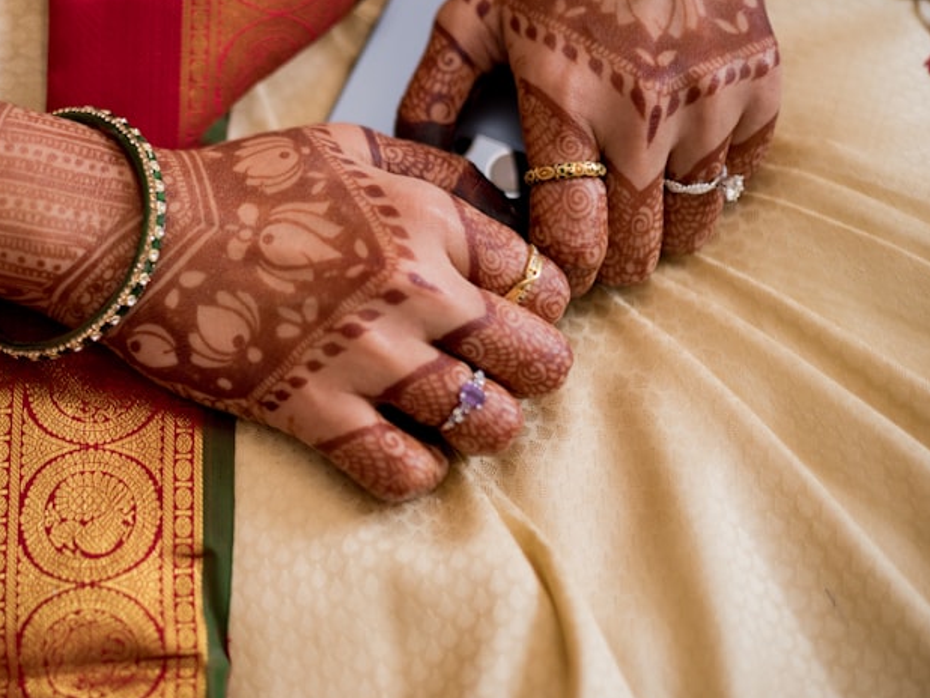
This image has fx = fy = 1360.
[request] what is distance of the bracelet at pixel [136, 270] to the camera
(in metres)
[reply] 0.352 metres
